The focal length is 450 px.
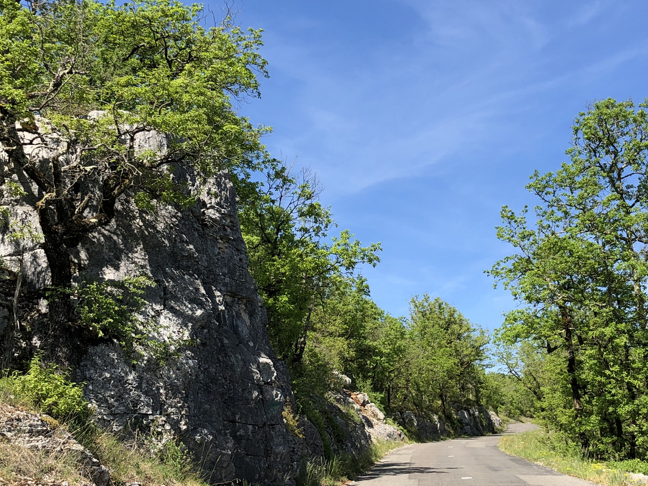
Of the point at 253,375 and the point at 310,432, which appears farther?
the point at 310,432

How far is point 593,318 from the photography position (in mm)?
17577

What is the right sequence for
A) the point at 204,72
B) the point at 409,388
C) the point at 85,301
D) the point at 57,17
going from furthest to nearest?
the point at 409,388
the point at 204,72
the point at 57,17
the point at 85,301

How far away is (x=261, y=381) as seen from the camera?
11347mm

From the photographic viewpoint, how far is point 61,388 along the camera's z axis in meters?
7.05

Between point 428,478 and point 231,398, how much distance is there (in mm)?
7614

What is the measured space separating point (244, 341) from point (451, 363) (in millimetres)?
41980

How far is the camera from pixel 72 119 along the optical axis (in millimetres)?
8115

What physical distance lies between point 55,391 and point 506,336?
17.8 metres

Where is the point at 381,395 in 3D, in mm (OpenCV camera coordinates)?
(5012, 13261, 38951)

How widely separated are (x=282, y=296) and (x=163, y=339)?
27.4 feet

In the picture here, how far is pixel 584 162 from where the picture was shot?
68.9 feet

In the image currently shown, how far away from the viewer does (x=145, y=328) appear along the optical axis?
29.6 feet

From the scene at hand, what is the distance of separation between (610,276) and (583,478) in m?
8.26

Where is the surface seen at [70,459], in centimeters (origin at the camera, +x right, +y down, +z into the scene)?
(-330, 282, 577)

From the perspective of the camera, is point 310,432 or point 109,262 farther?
point 310,432

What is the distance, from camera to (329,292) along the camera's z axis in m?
21.5

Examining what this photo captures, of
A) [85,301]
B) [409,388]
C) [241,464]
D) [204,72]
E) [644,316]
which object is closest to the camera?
[85,301]

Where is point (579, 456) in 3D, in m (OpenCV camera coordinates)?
(10.04, 8.40, 17.72)

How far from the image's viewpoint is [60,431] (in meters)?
6.35

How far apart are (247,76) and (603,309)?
16204 mm

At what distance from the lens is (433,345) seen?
176 ft

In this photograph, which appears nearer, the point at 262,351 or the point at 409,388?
the point at 262,351
